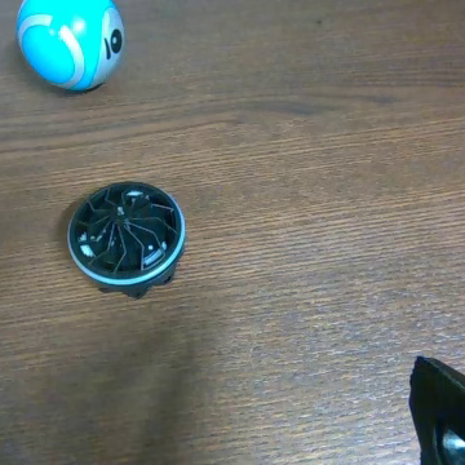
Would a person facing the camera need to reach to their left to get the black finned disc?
no
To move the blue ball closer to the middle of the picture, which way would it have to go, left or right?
right
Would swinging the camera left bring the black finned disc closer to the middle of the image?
yes
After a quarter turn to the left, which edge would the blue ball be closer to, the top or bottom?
bottom
